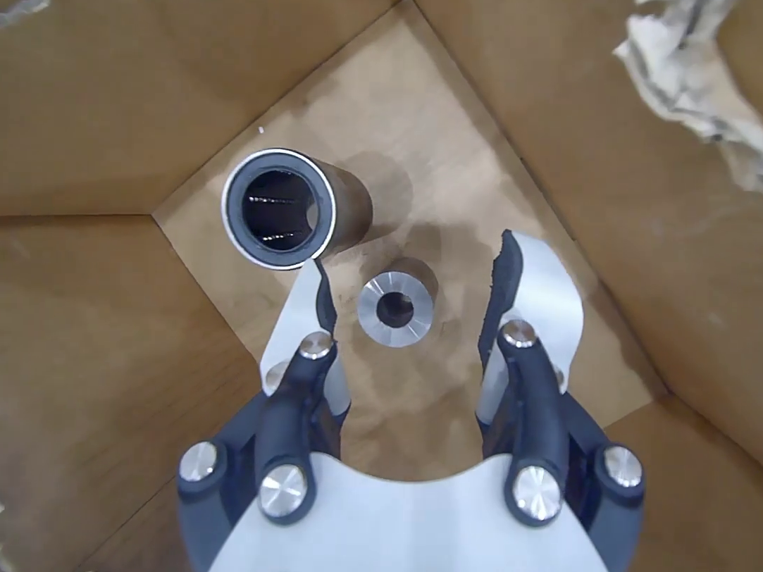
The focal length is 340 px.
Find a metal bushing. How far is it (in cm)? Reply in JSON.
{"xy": [397, 300], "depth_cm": 17.0}
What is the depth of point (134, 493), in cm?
12.6
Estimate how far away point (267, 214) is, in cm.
16.2
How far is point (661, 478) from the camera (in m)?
0.157
